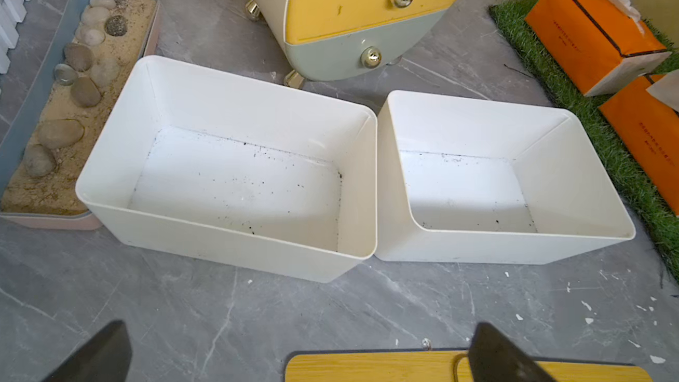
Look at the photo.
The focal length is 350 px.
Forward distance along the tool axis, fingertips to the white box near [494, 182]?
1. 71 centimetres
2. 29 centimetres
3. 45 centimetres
2
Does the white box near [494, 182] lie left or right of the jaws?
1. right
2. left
1
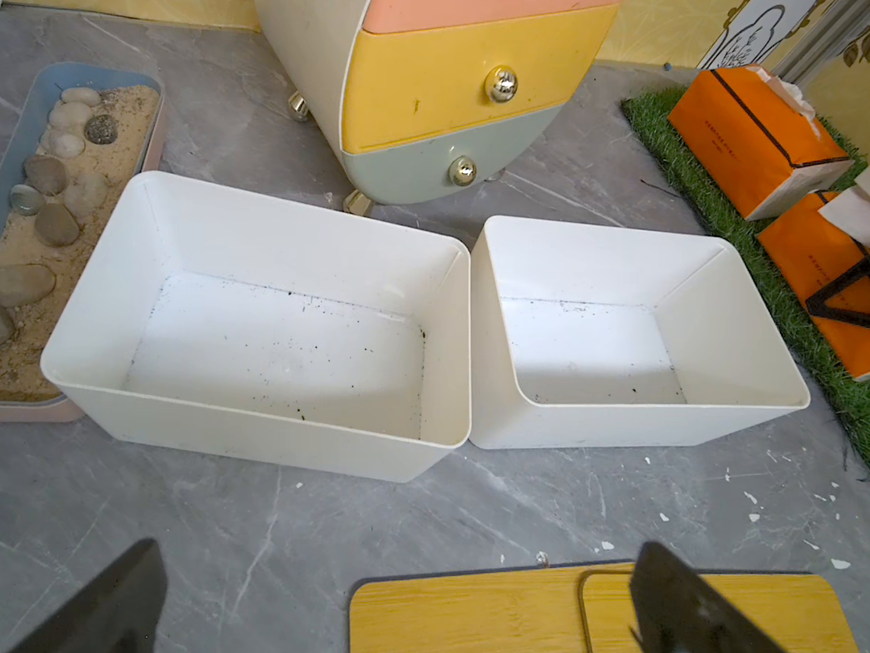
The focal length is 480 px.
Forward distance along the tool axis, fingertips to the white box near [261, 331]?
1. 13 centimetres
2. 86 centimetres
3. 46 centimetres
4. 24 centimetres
4
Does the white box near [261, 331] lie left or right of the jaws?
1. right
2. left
2
